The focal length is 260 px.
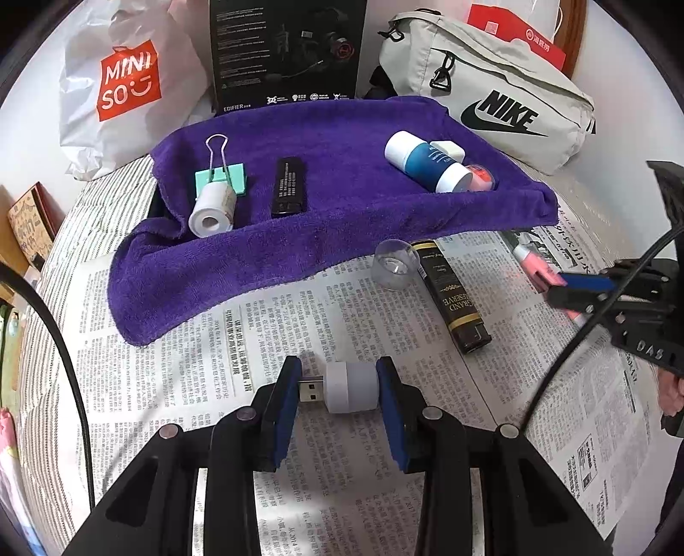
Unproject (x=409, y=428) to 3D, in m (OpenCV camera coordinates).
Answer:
(0.022, 0.041, 0.073)

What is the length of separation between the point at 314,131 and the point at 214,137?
0.111 meters

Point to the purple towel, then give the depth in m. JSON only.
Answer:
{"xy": [299, 240], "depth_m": 0.136}

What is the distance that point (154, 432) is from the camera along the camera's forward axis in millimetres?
98

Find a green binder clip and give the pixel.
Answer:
(225, 178)

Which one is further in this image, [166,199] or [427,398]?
[166,199]

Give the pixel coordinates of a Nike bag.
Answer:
(505, 99)

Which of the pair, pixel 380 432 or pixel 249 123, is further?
pixel 249 123

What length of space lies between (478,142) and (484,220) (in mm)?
141

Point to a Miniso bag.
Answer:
(124, 81)

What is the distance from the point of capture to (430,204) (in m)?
0.149

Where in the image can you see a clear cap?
(393,265)

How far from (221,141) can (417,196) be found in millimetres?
214

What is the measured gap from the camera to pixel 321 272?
15.9 cm

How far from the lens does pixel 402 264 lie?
149mm

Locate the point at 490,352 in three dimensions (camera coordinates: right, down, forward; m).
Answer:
(0.091, 0.033, 0.136)

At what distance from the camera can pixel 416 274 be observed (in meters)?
0.163

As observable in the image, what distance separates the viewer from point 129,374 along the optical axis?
112 mm

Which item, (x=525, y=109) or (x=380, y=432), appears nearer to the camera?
(x=380, y=432)

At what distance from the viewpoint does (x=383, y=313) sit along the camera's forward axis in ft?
0.482

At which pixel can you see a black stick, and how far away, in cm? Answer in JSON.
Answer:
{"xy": [290, 186], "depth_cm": 17.7}

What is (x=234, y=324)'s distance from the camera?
0.137 meters

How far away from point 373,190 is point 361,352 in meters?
0.133
